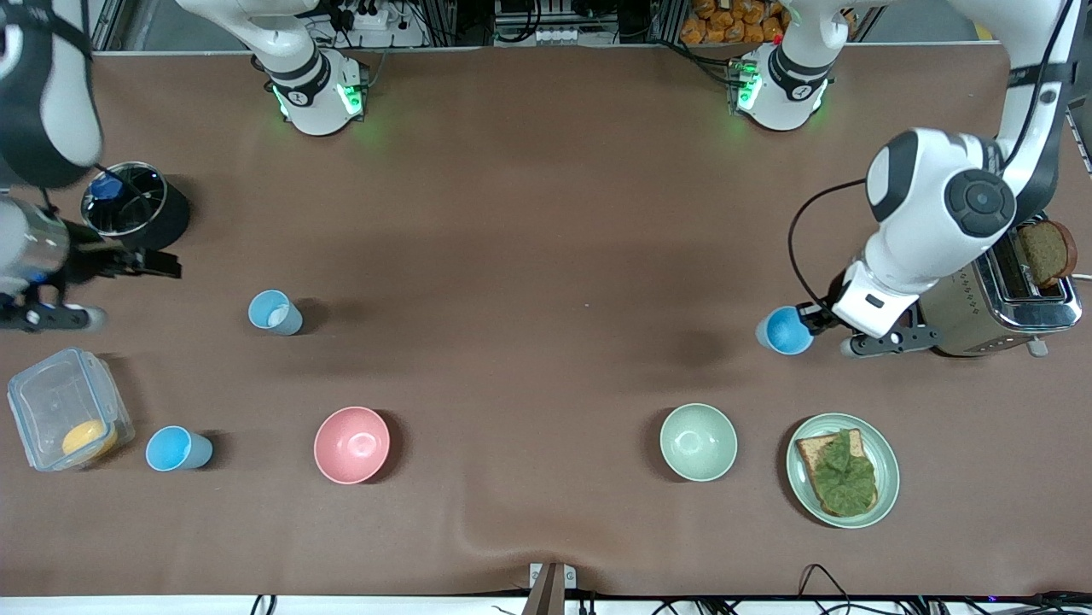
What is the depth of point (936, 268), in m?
0.588
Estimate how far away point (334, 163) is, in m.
1.255
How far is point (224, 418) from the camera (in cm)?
106.4
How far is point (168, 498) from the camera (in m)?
1.016
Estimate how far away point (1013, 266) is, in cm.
96.7
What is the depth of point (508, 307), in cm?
112.5
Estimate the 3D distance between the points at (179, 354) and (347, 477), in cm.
43.8
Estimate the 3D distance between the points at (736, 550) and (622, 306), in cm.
48.0
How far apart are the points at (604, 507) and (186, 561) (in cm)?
73.3
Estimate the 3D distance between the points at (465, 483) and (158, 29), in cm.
255.2
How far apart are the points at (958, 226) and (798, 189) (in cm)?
70.4
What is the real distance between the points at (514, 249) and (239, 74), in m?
0.809
